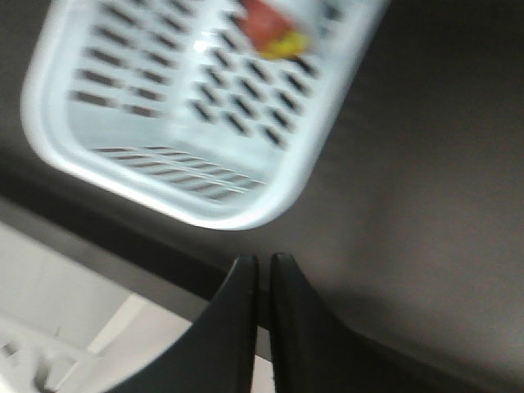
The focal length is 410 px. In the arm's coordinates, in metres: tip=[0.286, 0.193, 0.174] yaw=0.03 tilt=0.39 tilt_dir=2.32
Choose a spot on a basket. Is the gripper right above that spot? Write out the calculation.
Basket: at (151, 101)
Spot straight below the gripper: (332, 197)
Error right in the picture ~ -0.166 m
Error up in the picture ~ 0.083 m
Picture right, in the arm's axes = (cos(yaw), sin(yaw)) = (cos(0.03), sin(0.03)) = (1.000, 0.030)
Picture up, in the arm's axes = (-sin(yaw), cos(yaw)) = (-0.030, 1.000)
Move = error right * picture right + error up * picture up = -0.166 * (1.000, 0.030) + 0.083 * (-0.030, 1.000) = (-0.168, 0.078) m
Target = tip + move = (0.286, 0.193) + (-0.168, 0.078) = (0.118, 0.271) m
Distance to move = sqrt((-0.168)**2 + 0.078**2) = 0.185 m
Lined up (within 0.02 m)? 0.185 >= 0.02, so no
